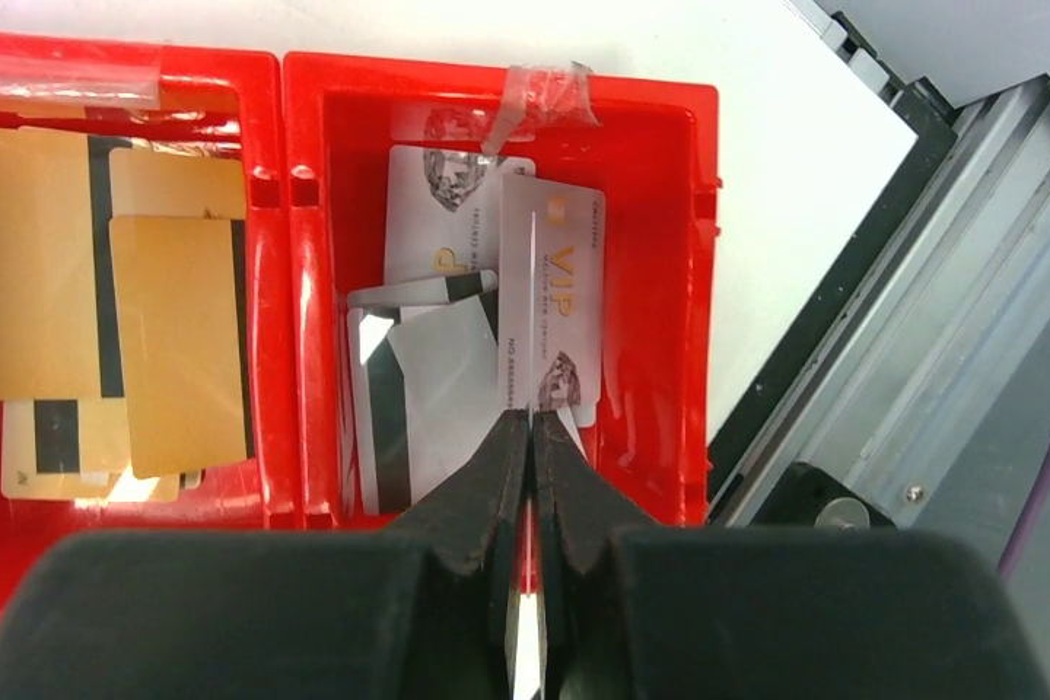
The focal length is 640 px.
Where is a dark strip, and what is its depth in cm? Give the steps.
Pixel: (57, 448)
Edges: (56, 400), (56, 473)
Apparent size = 473 − 400 = 73 px
Actual size ≈ 2.5 cm
Depth = focal length × actual size ÷ apparent size = 640 × 2.5 ÷ 73 = 21.9 cm
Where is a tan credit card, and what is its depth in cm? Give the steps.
Pixel: (178, 255)
Edges: (177, 219), (187, 470)
Apparent size = √((187 − 177)² + (470 − 219)²) = 251 px
Actual size ≈ 8.4 cm
Depth = focal length × actual size ÷ apparent size = 640 × 8.4 ÷ 251 = 21.4 cm
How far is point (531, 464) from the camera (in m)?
0.11
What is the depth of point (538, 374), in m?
0.24
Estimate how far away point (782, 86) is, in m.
0.27
